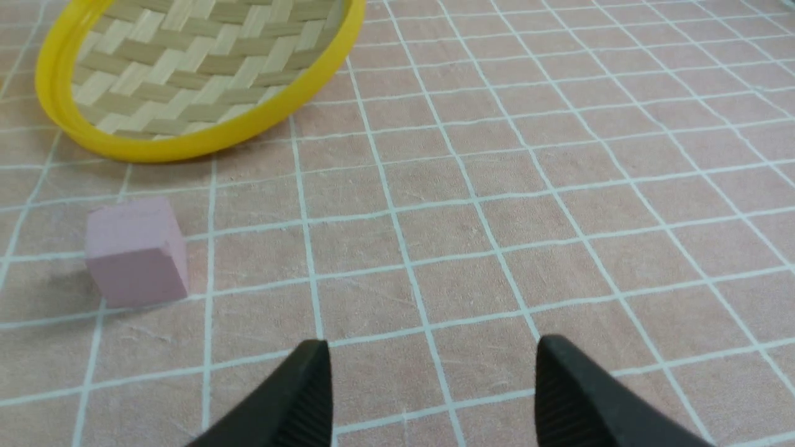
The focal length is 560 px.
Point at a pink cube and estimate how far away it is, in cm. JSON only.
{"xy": [136, 256], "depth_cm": 24.2}
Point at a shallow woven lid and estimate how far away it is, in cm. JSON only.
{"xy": [186, 61], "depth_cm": 39.0}
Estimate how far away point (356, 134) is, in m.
0.364
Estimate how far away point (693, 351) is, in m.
0.251
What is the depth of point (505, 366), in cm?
24.3
